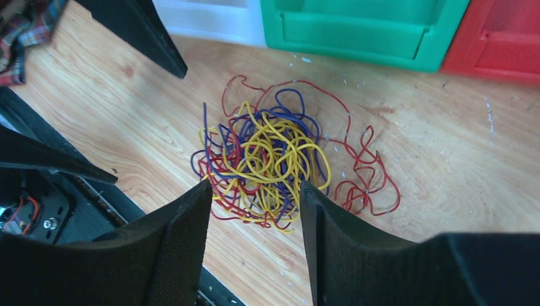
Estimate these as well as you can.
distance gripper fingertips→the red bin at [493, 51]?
152 mm

